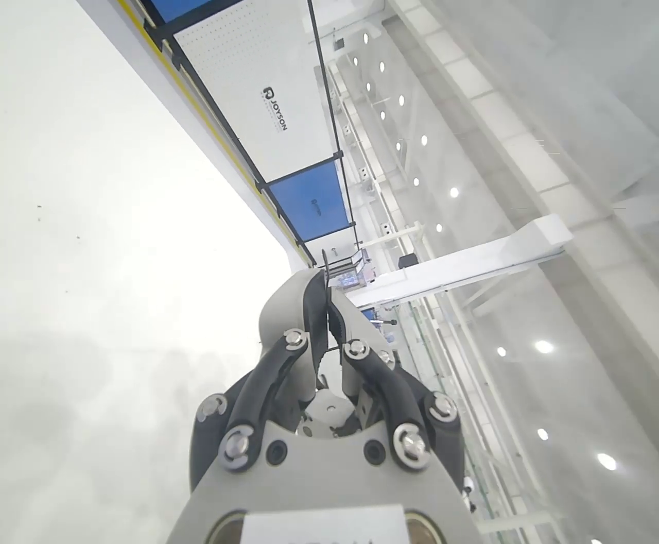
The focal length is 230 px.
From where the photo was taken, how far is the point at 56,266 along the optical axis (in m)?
0.17

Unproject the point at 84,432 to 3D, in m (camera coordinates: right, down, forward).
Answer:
(-0.168, 0.106, 0.160)

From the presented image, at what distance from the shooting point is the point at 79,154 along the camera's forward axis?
20.8 centimetres

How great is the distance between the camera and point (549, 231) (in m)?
2.49

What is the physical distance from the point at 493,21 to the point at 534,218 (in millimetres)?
2806

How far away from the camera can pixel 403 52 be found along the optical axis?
175.67 inches

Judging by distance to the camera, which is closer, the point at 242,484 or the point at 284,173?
the point at 242,484

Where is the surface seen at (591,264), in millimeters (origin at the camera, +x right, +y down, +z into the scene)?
(2767, -163, 2369)

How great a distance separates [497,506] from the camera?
3930 mm

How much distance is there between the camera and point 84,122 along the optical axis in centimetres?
22.1

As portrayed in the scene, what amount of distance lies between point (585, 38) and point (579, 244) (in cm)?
213.5

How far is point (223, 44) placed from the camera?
1356 millimetres

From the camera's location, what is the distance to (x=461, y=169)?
12.590 ft

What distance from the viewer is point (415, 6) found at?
4.03m

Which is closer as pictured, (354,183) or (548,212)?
(548,212)

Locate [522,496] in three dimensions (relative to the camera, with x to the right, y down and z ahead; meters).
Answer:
(3.198, 3.493, 3.677)

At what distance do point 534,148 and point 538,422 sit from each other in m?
3.83

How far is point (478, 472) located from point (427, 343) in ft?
7.70

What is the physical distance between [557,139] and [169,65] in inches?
158.79

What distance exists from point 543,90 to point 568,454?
4649 mm

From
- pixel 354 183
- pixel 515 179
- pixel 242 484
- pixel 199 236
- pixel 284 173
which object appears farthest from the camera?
pixel 354 183

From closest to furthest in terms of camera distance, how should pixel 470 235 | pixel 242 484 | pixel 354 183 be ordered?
pixel 242 484, pixel 470 235, pixel 354 183
